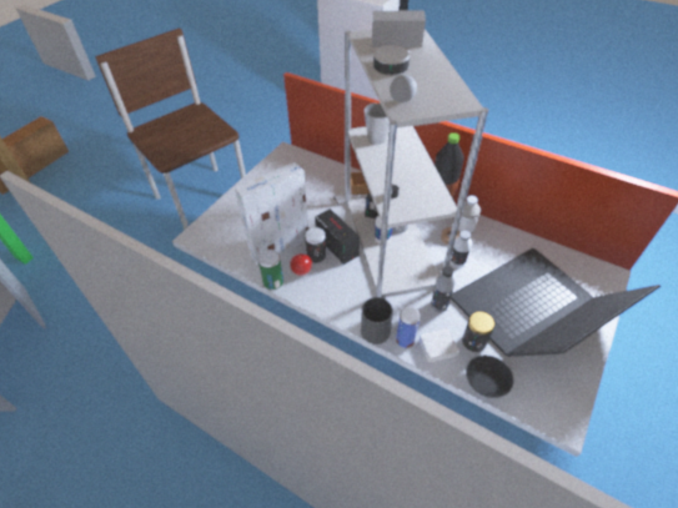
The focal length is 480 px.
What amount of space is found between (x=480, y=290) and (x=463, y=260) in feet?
0.35

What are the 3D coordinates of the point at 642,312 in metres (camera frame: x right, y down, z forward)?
(1.374, 0.265, 2.194)

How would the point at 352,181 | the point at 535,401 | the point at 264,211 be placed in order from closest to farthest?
the point at 535,401
the point at 264,211
the point at 352,181

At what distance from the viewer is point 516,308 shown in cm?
141.1

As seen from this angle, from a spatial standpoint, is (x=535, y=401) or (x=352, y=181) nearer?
(x=535, y=401)

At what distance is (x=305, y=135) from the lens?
1979 millimetres

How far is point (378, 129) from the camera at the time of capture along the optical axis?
1383mm

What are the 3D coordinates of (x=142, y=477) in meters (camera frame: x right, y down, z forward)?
(-0.723, 0.824, 1.753)

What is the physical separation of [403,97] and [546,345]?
2.321 feet

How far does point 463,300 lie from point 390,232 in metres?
0.32

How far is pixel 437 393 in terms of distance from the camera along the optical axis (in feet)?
6.41

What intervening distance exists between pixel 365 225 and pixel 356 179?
9.51 inches

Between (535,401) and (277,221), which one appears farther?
(277,221)

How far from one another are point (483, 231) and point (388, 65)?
75.0 cm

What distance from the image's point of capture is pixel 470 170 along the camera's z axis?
112.7 cm

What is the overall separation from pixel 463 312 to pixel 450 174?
17.32 inches

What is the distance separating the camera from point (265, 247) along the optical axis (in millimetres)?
1512

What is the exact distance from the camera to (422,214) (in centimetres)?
124.1

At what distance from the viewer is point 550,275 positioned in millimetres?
1490

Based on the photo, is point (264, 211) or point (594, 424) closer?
point (264, 211)

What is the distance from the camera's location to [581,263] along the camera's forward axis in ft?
5.03

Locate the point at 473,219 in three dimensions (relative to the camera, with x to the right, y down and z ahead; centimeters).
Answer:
(43.7, -11.4, 155.8)

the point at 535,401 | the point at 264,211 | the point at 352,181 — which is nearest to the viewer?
the point at 535,401
